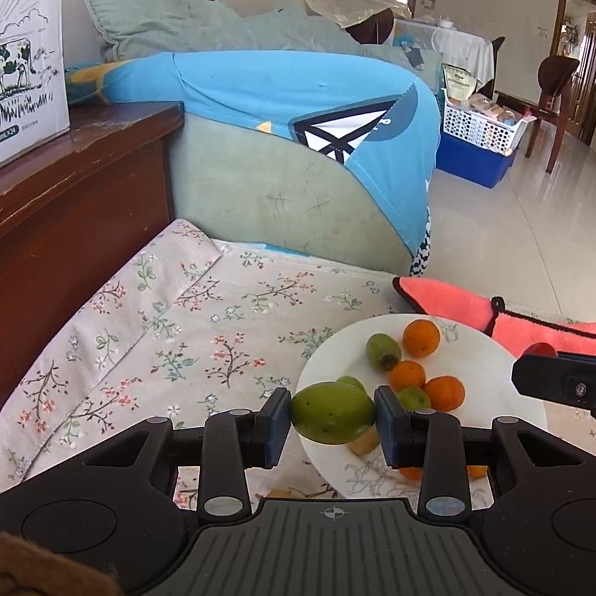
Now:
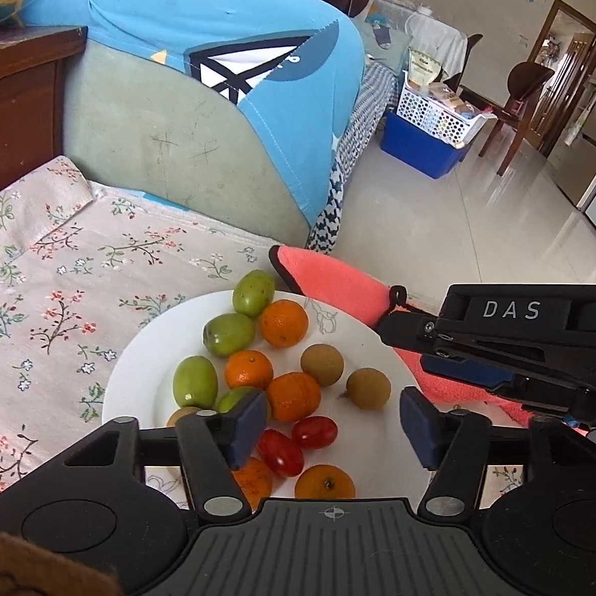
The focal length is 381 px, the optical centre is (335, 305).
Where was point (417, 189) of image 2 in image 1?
[476, 201]
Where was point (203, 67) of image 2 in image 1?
[308, 133]
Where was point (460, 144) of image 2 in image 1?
[508, 151]
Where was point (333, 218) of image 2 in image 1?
[424, 246]
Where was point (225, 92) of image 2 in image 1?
[331, 154]
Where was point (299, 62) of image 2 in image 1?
[391, 124]
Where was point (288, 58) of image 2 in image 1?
[381, 121]
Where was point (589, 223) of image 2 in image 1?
out of view
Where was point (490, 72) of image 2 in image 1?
[518, 70]
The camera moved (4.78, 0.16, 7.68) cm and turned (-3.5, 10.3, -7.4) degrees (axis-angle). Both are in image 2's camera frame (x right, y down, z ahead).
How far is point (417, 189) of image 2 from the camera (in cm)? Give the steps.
Match in image 1: (476, 201)
Lens distortion: too large to triangulate
Depth by eye ≈ 148.5 cm
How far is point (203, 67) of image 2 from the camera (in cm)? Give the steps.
Match in image 1: (308, 133)
Lens distortion: too large to triangulate
Depth by eye ≈ 27.3 cm
